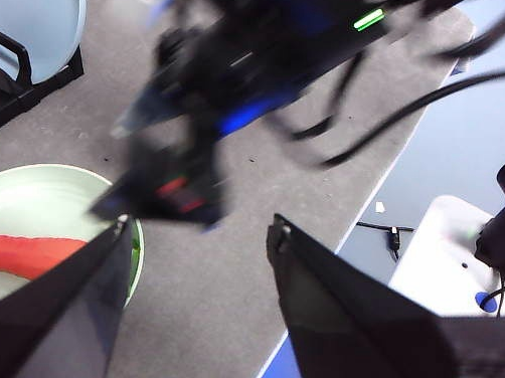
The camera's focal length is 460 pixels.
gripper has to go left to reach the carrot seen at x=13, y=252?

Yes

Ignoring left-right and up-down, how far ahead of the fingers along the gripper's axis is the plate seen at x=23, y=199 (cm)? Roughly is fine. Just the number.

29

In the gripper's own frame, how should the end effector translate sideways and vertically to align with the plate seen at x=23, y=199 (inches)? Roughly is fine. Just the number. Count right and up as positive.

-7, -6

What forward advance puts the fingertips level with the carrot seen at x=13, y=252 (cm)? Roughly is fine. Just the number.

22

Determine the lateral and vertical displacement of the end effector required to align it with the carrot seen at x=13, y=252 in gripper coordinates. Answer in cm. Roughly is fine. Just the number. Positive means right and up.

-16, -16

